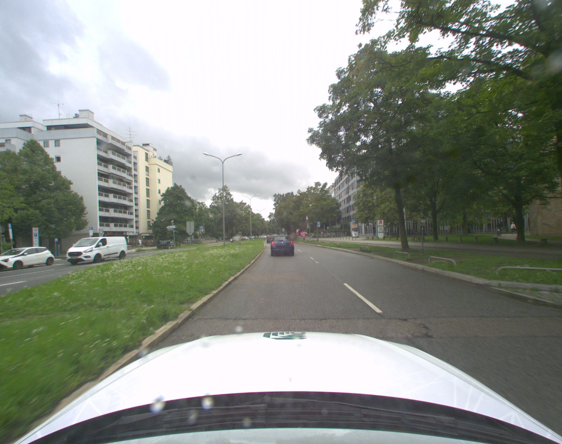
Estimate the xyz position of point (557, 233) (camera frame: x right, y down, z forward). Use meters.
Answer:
(26.12, 1.06, 24.66)

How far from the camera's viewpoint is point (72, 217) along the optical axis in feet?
135

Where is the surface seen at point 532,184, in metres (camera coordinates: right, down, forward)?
(14.84, -2.16, 15.53)

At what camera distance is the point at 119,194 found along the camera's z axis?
58.0 metres

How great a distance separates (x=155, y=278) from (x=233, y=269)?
3.18 m

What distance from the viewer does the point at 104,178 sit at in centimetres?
5167

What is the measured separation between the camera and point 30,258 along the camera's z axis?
59.6ft

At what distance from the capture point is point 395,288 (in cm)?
712

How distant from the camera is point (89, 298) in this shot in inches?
225

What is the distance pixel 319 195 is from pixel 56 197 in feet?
128

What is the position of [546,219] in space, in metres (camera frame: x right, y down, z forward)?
(26.13, -0.25, 25.74)

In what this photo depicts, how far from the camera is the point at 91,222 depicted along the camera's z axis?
154 ft

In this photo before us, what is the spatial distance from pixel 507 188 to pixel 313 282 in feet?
52.0

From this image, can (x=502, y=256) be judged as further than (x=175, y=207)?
No

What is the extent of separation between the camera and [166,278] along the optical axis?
7.67 m

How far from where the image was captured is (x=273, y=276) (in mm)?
9551

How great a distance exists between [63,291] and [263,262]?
9.46 meters

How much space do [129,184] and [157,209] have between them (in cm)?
1197

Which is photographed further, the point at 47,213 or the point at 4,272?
the point at 47,213

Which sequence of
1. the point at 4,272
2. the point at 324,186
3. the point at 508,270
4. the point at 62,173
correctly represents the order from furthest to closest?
the point at 62,173, the point at 324,186, the point at 4,272, the point at 508,270

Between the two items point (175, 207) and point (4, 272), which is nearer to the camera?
point (4, 272)

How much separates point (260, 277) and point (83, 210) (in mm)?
45335

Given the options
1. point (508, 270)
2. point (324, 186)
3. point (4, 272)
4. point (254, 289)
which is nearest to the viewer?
point (254, 289)
